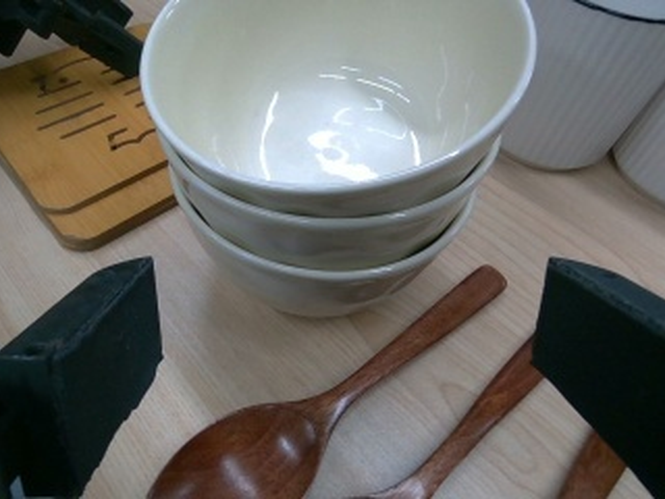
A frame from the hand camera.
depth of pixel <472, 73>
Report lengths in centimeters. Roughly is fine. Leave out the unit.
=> 17
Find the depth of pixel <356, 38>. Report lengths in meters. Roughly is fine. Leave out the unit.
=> 0.20
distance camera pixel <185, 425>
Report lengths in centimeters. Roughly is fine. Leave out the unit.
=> 17
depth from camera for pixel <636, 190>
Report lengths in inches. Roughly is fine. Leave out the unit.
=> 11
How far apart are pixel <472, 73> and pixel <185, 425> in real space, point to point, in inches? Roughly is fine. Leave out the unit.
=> 7
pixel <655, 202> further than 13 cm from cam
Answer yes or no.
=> Yes
